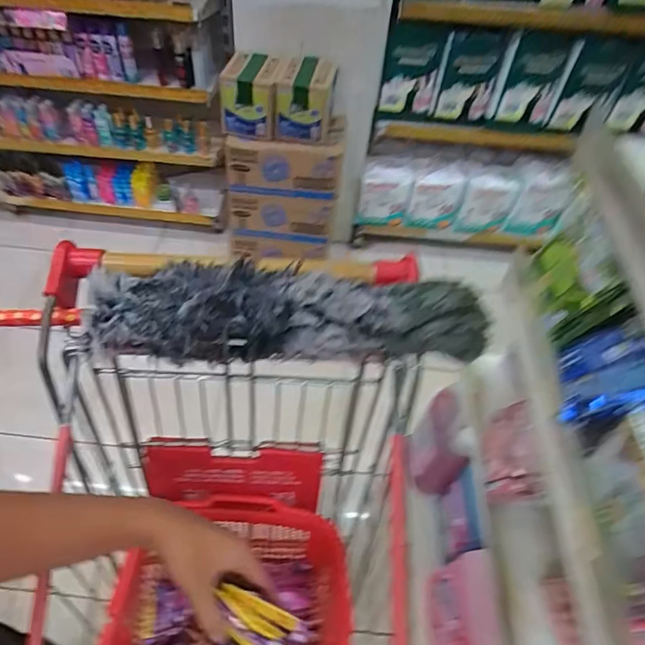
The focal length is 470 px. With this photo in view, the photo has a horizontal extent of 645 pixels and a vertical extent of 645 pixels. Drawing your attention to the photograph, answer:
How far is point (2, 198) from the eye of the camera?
2123mm

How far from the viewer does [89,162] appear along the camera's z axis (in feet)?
6.42

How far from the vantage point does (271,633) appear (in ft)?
1.29

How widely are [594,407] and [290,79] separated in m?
1.25

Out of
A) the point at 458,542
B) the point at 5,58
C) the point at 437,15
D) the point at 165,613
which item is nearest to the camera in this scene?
the point at 165,613

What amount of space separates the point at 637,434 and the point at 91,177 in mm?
2149

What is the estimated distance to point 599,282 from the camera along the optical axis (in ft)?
1.95

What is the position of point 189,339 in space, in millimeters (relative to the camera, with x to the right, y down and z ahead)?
(-134, 17, 457)

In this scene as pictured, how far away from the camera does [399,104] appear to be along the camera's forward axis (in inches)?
65.20

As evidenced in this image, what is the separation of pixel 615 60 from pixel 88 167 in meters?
1.96

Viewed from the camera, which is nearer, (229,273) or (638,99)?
(229,273)

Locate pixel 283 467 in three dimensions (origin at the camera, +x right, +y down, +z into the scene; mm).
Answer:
(-57, 205, 649)

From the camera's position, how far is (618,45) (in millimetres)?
1524

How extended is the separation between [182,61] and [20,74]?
0.68 m

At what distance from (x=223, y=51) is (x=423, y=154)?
100.8 cm

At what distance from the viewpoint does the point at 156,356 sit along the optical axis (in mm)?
510

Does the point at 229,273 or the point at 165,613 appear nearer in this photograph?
the point at 229,273

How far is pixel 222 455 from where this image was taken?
2.100 ft

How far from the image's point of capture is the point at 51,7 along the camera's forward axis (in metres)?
1.53

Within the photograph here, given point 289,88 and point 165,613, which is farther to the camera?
point 289,88

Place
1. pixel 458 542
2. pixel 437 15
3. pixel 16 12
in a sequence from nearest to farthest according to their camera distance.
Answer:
pixel 458 542, pixel 437 15, pixel 16 12

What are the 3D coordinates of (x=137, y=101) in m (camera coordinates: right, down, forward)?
(-0.730, -0.863, 1.807)

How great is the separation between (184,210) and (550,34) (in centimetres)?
141.9
